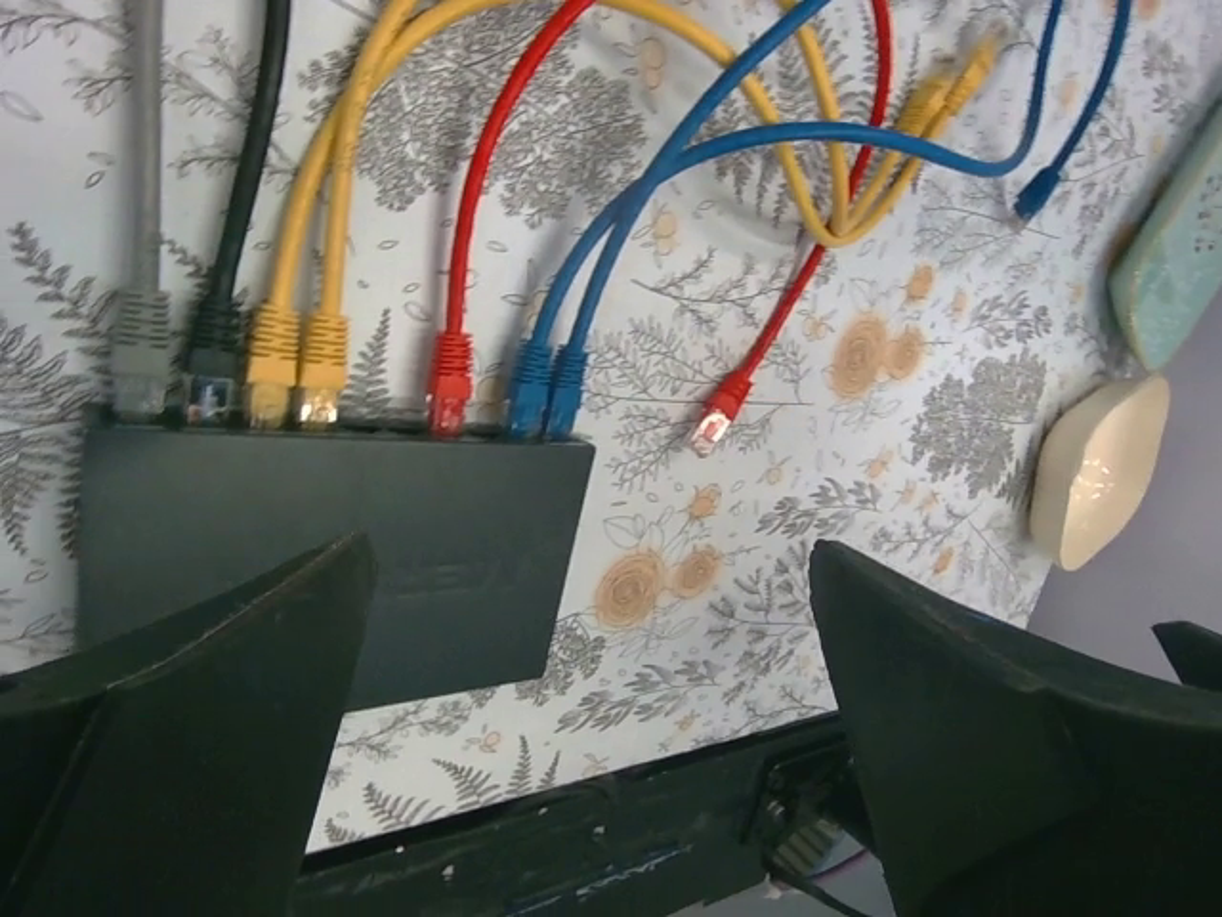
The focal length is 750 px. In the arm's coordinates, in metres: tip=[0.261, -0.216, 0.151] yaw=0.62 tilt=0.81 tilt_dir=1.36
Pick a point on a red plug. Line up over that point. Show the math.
Red plug: at (451, 358)
Where the gripper would land: (353, 406)
Gap right in the image ≈ 0.029 m
Gap up in the image ≈ 0.015 m
Image right, in the arm's axes = (cos(yaw), sin(yaw)) = (cos(0.62), sin(0.62)) = (0.814, 0.581)
Image up, in the arm's axes = (-sin(yaw), cos(yaw)) = (-0.581, 0.814)
Move = gap right · image right + gap up · image up = 0.029 · (0.814, 0.581) + 0.015 · (-0.581, 0.814) = (0.015, 0.029) m
Goal = tip + move = (0.261, -0.216) + (0.015, 0.029) = (0.276, -0.187) m
Distance to move = √(0.015² + 0.029²) = 0.033 m
Lined up to begin with (within 0.02 m)? 0.033 ≥ 0.02, so no
